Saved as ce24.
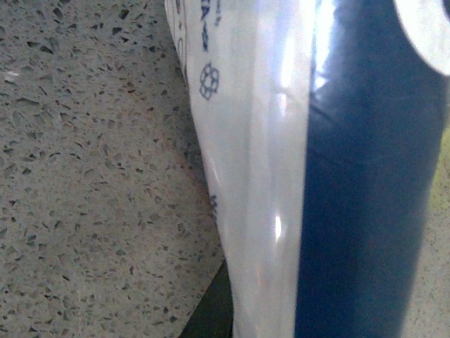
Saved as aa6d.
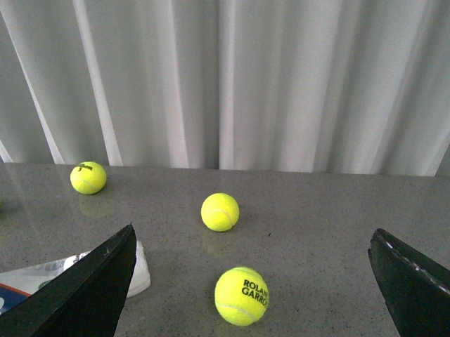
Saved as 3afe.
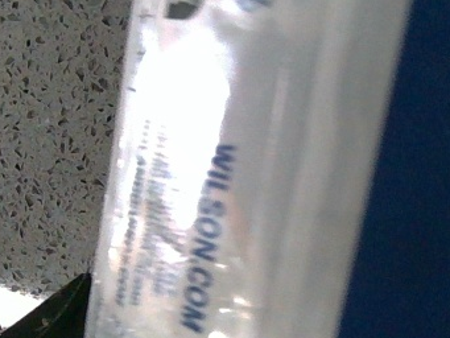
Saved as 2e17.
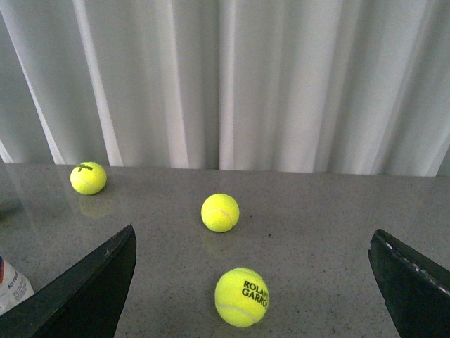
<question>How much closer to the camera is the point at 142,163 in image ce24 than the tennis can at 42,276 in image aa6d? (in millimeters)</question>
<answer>251</answer>
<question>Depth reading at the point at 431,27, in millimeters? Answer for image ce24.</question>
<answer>51</answer>
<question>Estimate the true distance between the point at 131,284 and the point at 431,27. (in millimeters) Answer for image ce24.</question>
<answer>111</answer>
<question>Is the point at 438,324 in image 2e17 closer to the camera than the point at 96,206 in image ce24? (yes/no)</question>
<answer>Yes.</answer>
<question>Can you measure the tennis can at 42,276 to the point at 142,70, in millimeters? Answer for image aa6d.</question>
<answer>432</answer>
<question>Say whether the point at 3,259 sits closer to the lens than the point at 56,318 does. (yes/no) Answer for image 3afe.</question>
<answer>No.</answer>
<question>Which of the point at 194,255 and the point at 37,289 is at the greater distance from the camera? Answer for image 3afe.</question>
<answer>point at 37,289</answer>
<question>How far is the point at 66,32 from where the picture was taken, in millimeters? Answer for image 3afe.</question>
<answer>139</answer>
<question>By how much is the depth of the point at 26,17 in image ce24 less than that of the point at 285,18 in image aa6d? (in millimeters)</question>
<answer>437</answer>
